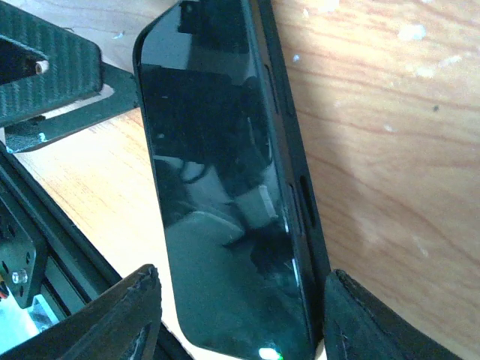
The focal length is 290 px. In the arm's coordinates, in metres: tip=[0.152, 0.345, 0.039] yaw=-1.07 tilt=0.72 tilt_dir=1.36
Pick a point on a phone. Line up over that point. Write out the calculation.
Phone: pixel (249, 259)
Going straight down, the gripper lands at: (255, 272)
Offset right in the image ≈ -0.003 m
Offset up in the image ≈ 0.004 m
Image right, in the arm's axes = (cos(yaw), sin(yaw)) = (cos(-1.07), sin(-1.07)) = (0.480, -0.877)
Image up, in the arm's axes = (-sin(yaw), cos(yaw)) = (0.877, 0.480)
Move = offset right × image right + offset up × image up = -0.003 × (0.480, -0.877) + 0.004 × (0.877, 0.480) = (0.002, 0.005) m
New position = tip + move = (0.152, 0.345) + (0.002, 0.005) = (0.154, 0.350) m
Distance to move = √(0.002² + 0.005²) = 0.005 m
Lined up already (within 0.02 m)? 0.005 < 0.02, so yes
